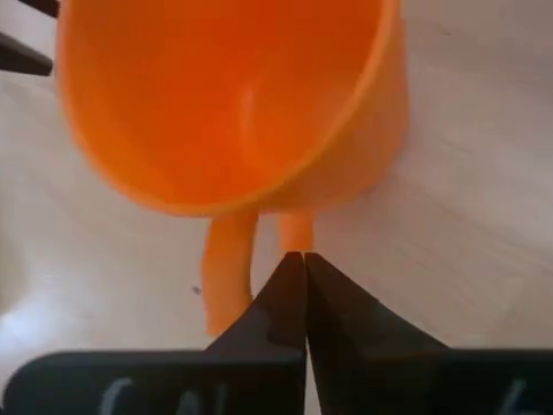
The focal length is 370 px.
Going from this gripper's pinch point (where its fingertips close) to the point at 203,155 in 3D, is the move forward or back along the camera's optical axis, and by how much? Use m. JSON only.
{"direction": "forward", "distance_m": 0.035}

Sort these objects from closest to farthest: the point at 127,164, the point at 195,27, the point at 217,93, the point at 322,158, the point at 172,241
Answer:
the point at 322,158 → the point at 127,164 → the point at 195,27 → the point at 217,93 → the point at 172,241

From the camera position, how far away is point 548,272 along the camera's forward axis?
0.436ft

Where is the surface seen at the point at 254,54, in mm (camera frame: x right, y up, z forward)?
(-9, 63, 155)

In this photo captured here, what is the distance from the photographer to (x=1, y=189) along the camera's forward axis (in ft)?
0.791

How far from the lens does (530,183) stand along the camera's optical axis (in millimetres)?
136

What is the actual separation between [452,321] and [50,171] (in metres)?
0.230

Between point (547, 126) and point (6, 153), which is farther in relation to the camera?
point (6, 153)

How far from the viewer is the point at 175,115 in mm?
139

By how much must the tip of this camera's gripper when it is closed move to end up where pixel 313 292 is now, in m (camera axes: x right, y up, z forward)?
(-0.001, -0.001, -0.023)

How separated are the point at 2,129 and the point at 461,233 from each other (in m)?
0.277

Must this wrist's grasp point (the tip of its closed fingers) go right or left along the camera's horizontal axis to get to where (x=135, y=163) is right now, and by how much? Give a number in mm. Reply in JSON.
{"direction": "left", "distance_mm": 52}

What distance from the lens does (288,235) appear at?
0.546 feet

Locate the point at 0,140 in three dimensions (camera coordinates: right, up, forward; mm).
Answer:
(-182, 44, 244)

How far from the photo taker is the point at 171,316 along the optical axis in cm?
18.9

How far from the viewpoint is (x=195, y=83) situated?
145 millimetres

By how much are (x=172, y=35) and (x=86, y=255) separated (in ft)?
0.456

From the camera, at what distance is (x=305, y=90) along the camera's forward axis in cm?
16.0

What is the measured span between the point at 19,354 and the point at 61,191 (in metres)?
0.105

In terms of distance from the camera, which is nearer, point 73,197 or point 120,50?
point 120,50

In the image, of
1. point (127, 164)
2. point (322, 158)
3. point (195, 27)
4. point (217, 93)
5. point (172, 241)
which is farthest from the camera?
point (172, 241)

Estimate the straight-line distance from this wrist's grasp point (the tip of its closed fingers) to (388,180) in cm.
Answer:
6.5

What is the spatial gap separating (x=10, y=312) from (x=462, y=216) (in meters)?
0.262

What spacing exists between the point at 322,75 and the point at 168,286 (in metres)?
0.125

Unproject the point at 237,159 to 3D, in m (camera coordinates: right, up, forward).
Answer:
(-0.016, 0.020, 0.159)

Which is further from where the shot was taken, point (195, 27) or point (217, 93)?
point (217, 93)

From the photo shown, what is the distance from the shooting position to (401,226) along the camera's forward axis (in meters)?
0.152
